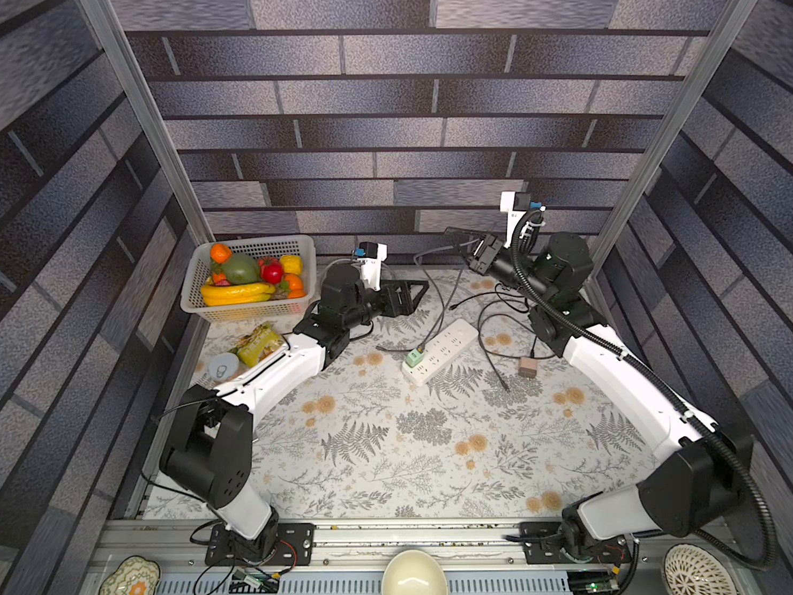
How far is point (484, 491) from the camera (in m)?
0.821
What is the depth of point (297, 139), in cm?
95.5
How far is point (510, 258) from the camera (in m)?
0.619
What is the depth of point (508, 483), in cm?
83.4
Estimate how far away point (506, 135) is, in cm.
95.9
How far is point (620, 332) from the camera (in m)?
1.141
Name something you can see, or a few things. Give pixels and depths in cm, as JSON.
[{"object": "green charger plug", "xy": [413, 358], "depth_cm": 94.1}, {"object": "white power strip", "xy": [462, 332], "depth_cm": 105.5}, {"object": "pull-tab food can", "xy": [223, 366], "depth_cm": 94.0}, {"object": "white plastic fruit basket", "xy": [231, 279], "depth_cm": 107.6}, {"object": "green plastic mango", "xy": [240, 268], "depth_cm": 109.7}, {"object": "yellow plastic banana", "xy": [214, 294], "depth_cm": 103.8}]
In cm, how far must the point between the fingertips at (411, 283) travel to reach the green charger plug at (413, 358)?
21.3
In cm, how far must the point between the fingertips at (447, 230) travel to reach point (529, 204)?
13.9
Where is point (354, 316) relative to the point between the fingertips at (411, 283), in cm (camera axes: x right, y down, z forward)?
-11.0, 6.5, -11.2
